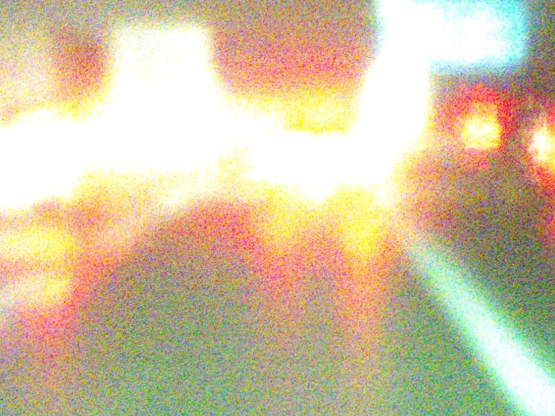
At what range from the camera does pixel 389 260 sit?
46387mm

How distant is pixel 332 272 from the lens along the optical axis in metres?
46.4

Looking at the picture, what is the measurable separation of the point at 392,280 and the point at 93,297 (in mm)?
5789

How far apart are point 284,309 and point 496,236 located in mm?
4325

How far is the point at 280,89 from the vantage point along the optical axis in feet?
152

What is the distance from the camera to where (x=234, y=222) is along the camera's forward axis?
46.4m

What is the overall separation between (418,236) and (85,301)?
21.5ft

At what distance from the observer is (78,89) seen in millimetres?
46397

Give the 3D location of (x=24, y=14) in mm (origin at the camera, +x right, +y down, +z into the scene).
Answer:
(-4875, -3710, 46243)

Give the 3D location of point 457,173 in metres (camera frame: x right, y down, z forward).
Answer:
(3.46, -0.67, 46.19)

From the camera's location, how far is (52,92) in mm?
46404

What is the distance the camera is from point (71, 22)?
152 ft

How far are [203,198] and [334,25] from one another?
4176mm

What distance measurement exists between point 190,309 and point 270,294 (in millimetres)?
1562

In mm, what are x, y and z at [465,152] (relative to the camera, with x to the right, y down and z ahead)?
(3613, -1058, 46039)

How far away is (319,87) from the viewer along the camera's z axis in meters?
46.3

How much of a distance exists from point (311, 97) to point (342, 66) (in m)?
0.84

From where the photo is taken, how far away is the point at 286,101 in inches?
1822
